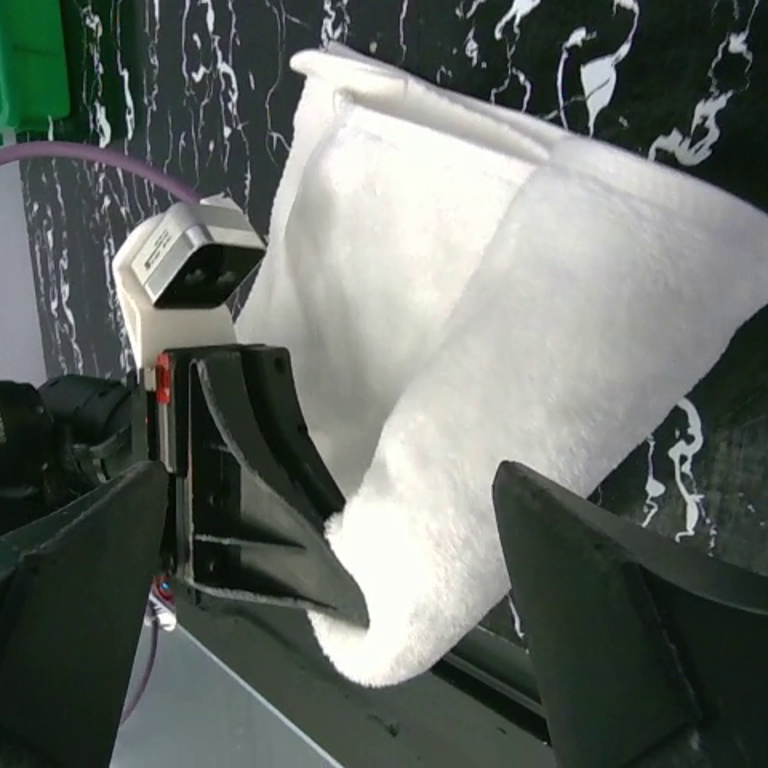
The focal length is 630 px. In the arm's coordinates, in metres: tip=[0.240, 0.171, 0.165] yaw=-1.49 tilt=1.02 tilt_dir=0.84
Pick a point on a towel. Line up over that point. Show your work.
Towel: pixel (583, 256)
Where the gripper would land: (513, 417)
Error right in the image ~ 0.015 m
Error up in the image ~ 0.050 m
Image right, in the arm's axes = (cos(yaw), sin(yaw)) = (cos(-1.49), sin(-1.49)) = (0.081, -0.997)
Image up, in the arm's axes = (-sin(yaw), cos(yaw)) = (0.997, 0.081)
Move = error right * image right + error up * image up = 0.015 * (0.081, -0.997) + 0.050 * (0.997, 0.081) = (0.051, -0.011) m
Target = tip + move = (0.240, 0.171) + (0.051, -0.011) = (0.291, 0.160) m
Length of the move = sqrt(0.051**2 + (-0.011)**2) = 0.052 m
Already lined up (within 0.02 m)? 0.052 >= 0.02, so no
